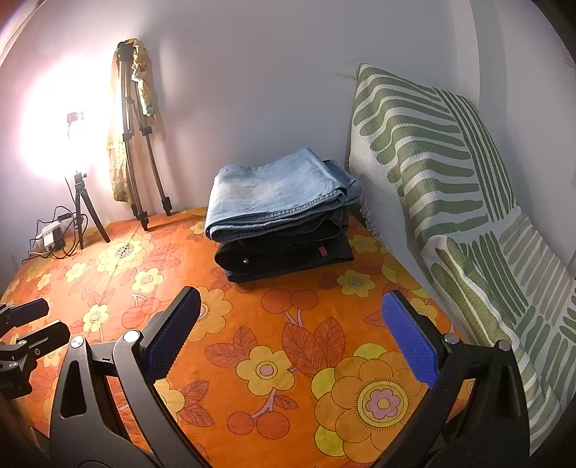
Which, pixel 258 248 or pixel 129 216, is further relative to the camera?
pixel 129 216

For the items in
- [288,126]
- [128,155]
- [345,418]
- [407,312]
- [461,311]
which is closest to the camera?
[407,312]

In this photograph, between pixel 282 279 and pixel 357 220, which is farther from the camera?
pixel 357 220

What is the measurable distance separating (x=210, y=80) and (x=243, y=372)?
0.623 metres

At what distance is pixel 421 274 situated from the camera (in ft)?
1.331

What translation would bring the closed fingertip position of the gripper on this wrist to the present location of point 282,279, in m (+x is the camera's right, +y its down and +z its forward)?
(-0.013, 0.047, 0.245)

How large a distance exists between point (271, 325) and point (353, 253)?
23.1 cm

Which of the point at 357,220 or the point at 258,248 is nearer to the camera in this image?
the point at 258,248

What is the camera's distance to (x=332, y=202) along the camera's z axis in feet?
1.153

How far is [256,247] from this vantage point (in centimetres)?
35.6

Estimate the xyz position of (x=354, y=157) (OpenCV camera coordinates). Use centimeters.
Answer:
(17.9, -20.2, 57.0)

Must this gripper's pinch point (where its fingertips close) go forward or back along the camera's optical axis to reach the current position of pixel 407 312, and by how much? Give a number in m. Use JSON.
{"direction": "back", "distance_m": 0.044}

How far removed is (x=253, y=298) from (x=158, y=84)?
56.4 centimetres

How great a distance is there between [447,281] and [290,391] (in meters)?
0.334

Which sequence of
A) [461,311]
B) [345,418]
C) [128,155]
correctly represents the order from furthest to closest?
[128,155], [461,311], [345,418]

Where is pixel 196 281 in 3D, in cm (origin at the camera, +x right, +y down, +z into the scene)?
(-16.7, 9.1, 36.8)

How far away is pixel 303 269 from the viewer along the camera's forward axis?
387mm

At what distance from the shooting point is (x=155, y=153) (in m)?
0.485

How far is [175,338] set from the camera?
0.080 m

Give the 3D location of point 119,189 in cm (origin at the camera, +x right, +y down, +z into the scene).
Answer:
(-44.4, -10.8, 44.8)

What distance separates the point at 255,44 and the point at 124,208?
0.583 meters

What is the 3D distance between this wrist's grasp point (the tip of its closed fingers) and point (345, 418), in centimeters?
18.4

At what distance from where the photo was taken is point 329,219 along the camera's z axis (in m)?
0.391

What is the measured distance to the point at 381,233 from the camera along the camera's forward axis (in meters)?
0.498

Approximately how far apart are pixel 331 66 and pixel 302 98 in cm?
15.2

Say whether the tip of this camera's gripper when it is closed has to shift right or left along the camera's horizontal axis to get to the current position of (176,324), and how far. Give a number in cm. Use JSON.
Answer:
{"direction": "left", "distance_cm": 5.1}

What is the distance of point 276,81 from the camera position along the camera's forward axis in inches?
19.92
